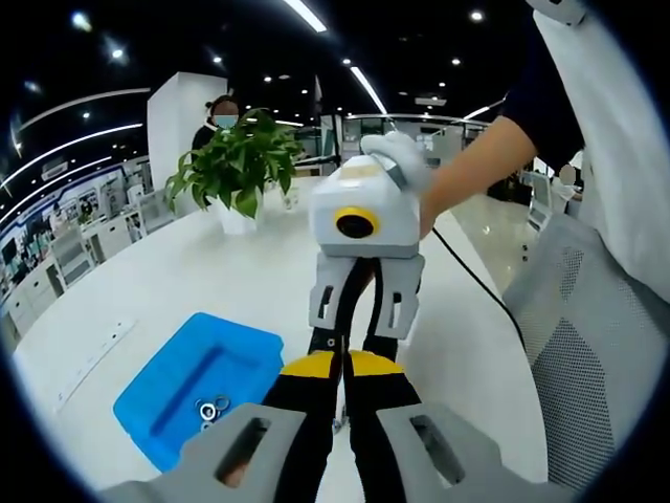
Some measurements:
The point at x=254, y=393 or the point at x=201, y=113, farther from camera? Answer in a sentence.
The point at x=201, y=113 is deeper.
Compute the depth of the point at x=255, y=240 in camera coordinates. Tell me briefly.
53.2 cm or so.
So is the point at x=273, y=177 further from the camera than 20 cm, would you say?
Yes.
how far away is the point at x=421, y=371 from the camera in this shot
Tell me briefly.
19.1 cm from the camera.
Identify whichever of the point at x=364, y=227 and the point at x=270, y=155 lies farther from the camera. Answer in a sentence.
The farther one is the point at x=270, y=155.
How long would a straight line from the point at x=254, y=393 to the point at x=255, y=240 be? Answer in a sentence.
I get 43.9 cm.
